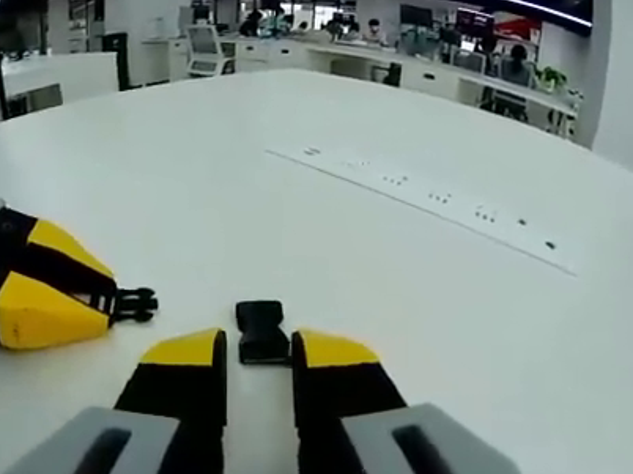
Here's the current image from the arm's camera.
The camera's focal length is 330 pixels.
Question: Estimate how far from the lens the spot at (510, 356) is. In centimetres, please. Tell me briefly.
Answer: The camera is separated from the spot at (510, 356) by 13.8 centimetres.

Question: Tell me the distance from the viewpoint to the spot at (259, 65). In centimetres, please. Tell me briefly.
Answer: From the lens, the spot at (259, 65) is about 262.6 centimetres away.

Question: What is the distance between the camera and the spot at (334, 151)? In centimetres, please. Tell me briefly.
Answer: From where the picture was taken, the spot at (334, 151) is about 32.9 centimetres away.

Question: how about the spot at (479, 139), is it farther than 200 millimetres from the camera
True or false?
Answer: True

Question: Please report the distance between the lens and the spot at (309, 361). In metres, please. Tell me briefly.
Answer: Measured from the camera, the spot at (309, 361) is 0.101 metres away.

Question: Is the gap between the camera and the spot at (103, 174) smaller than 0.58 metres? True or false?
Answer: True

